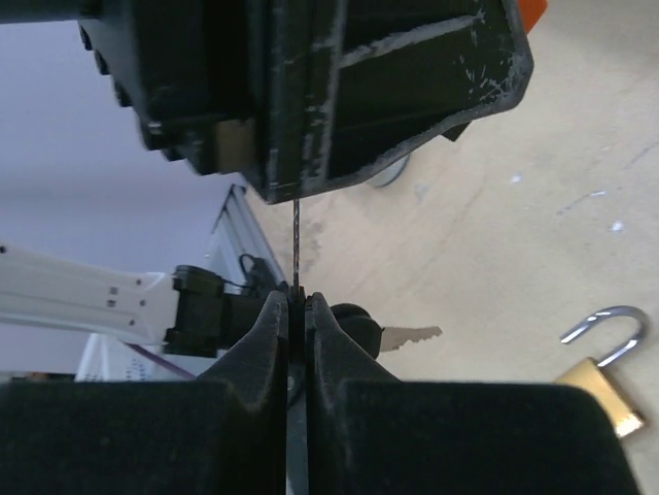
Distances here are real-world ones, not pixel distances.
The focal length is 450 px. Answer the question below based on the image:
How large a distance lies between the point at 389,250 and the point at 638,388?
20.3 cm

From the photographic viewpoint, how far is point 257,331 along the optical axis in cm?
10.5

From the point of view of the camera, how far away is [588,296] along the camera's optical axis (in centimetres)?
24.4

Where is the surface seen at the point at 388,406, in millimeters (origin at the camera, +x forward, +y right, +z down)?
(33, 4, 12)

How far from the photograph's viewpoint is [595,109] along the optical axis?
261 millimetres

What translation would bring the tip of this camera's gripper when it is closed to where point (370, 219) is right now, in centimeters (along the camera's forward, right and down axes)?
(26.6, 4.7, -4.4)

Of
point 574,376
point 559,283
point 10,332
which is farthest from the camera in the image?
point 10,332

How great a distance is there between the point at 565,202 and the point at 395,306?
14.9 centimetres

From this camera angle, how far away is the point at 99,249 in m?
0.686

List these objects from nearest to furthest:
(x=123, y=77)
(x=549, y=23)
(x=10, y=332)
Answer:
(x=123, y=77)
(x=549, y=23)
(x=10, y=332)

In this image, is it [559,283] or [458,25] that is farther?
[559,283]

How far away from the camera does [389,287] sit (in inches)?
14.78

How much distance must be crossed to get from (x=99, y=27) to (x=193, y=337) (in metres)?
0.372

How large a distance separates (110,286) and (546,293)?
312 millimetres

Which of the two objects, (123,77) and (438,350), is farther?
(438,350)

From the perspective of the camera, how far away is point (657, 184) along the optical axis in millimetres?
228

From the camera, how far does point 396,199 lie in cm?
38.9

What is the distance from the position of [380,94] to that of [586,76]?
23.5 centimetres

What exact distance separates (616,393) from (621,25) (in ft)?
0.654

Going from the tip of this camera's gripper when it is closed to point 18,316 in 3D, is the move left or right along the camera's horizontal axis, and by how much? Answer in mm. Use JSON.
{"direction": "left", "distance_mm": 204}

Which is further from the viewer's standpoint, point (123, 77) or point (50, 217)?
point (50, 217)

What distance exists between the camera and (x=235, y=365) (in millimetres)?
84

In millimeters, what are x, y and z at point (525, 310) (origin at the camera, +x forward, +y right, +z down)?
(272, 116, 38)

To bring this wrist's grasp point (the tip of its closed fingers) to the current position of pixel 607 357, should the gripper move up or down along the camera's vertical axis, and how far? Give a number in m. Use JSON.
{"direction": "down", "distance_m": 0.037}

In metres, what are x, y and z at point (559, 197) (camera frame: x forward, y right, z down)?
(0.269, 0.134, -0.029)

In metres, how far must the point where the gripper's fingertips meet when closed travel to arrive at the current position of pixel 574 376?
0.165

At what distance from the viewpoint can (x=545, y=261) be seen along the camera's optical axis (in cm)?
26.8
